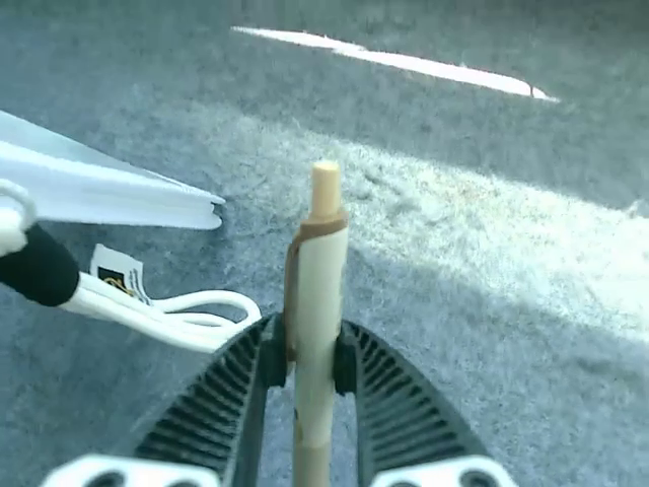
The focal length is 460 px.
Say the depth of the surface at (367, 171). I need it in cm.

It's roughly 28 cm from the lens.

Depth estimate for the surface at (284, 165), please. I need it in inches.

I'd say 11 in.

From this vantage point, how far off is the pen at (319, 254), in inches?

The pen at (319, 254) sits about 4 in away.

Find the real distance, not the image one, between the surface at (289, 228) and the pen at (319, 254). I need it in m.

Around 0.16 m, point to point.

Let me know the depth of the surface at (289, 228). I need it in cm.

Maybe 27 cm.

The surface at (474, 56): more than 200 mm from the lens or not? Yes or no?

yes

